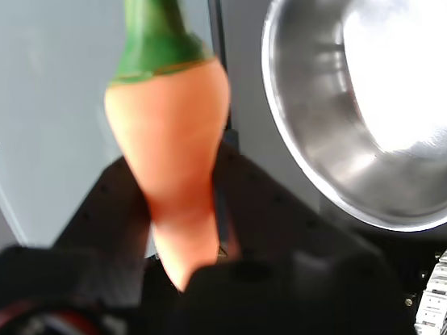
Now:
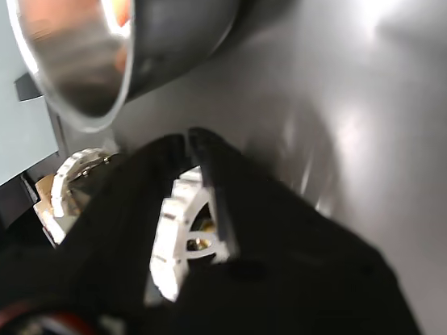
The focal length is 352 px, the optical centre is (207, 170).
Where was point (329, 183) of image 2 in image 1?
out of view
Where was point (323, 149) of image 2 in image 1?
out of view
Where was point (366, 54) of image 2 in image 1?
out of view
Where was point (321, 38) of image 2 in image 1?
out of view
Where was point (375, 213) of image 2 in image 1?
out of view
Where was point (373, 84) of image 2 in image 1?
out of view
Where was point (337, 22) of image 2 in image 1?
out of view
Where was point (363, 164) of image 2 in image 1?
out of view
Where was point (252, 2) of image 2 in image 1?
out of view
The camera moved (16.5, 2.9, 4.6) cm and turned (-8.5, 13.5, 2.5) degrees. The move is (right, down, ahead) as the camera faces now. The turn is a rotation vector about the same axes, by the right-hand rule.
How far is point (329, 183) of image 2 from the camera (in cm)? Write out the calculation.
In image 1: out of view, so can't triangulate
Depth ≈ 23.2 cm
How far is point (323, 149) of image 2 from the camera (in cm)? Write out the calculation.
In image 1: out of view, so can't triangulate
Depth ≈ 22.3 cm
